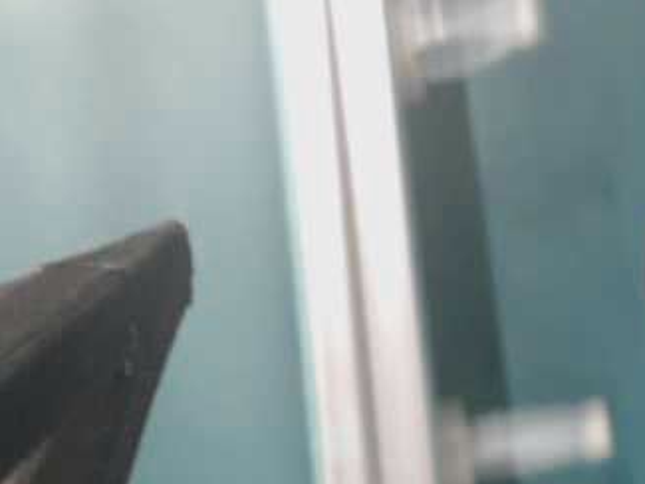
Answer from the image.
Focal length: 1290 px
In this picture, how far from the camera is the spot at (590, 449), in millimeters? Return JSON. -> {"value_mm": 388}
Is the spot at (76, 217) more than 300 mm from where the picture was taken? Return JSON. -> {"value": true}
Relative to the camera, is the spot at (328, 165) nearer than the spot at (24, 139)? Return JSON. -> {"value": true}
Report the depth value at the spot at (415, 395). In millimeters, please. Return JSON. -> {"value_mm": 346}
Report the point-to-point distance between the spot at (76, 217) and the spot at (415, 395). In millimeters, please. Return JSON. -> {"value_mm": 144}
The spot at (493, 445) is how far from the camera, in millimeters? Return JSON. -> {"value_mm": 389}
